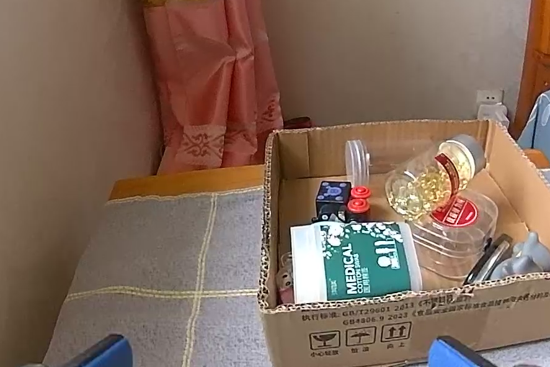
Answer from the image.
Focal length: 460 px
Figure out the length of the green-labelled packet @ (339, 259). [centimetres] approximately 8.1cm
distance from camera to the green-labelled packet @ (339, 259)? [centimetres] approximately 29.8cm
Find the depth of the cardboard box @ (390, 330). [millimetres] approximately 298mm
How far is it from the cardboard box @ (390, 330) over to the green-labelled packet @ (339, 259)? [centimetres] approximately 5.9cm
